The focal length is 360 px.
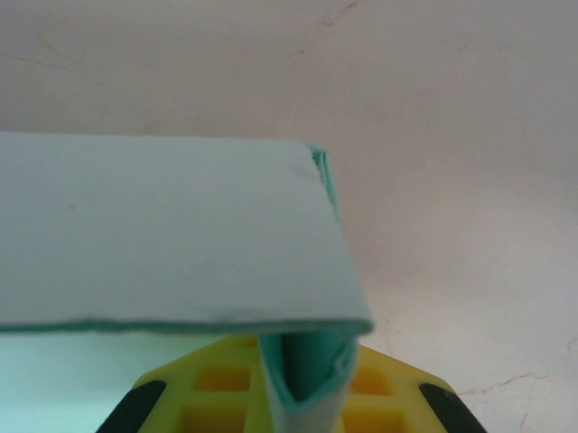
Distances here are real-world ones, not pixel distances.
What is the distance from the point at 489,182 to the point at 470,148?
15 millimetres

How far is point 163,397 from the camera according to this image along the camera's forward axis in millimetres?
59

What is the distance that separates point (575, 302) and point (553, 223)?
37 millimetres

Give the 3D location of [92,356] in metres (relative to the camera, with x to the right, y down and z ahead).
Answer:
(-0.058, 0.042, 0.104)

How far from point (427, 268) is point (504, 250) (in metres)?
0.033

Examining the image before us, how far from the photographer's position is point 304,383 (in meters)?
0.064

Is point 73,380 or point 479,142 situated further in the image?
point 479,142

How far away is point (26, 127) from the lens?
94mm

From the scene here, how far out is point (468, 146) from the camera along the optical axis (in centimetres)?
12.4

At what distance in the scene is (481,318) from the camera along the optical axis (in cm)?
13.5

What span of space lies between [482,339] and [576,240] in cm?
5.5

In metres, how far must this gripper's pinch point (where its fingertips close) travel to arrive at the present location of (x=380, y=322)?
0.044

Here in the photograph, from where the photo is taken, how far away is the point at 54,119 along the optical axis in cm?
9.5

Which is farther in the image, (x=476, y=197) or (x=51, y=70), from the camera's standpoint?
(x=476, y=197)

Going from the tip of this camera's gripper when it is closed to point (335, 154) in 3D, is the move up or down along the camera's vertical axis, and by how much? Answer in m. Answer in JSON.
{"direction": "up", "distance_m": 0.053}

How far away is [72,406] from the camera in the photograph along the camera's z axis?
10.6cm

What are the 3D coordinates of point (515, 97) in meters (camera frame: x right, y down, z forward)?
(0.082, -0.043, 0.126)

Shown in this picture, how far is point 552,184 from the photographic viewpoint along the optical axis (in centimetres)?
13.4

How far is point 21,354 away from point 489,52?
17.6 cm

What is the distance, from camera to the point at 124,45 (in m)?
0.097

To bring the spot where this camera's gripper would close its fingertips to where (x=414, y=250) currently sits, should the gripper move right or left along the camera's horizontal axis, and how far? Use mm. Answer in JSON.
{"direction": "right", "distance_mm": 43}

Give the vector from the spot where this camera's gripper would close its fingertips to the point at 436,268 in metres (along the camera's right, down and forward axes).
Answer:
(0.052, -0.015, 0.033)

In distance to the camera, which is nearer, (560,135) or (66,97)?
(66,97)

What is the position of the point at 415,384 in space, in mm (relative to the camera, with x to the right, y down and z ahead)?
(23, 30, 63)
